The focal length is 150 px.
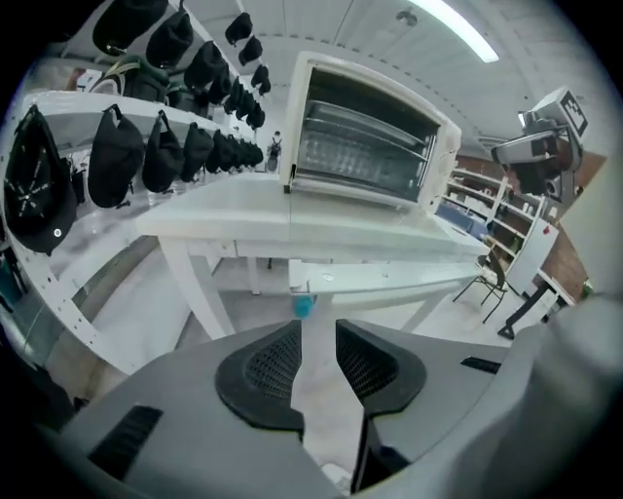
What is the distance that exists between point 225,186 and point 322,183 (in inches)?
9.09

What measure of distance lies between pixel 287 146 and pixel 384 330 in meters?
0.291

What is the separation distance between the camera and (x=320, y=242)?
0.642 ft

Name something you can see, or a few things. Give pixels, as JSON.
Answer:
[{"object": "oven", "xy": [364, 141]}]

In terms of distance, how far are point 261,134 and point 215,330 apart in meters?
5.859

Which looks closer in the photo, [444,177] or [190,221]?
[190,221]

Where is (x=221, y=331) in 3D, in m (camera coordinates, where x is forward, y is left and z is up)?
(0.300, 0.233, -0.208)

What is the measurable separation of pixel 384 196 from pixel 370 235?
0.571ft

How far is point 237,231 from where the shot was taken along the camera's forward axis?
17.1 cm

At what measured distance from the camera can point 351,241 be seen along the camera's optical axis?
20.1cm

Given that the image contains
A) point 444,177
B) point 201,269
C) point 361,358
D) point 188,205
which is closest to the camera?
point 361,358

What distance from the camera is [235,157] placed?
880 millimetres

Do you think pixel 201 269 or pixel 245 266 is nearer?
pixel 201 269

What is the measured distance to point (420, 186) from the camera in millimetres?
329

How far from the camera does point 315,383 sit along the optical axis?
592mm

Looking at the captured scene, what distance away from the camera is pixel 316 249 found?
0.203 metres

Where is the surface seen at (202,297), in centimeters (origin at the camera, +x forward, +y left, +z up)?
(24.0, 22.1, -9.8)

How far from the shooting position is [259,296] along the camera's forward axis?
103.4 cm
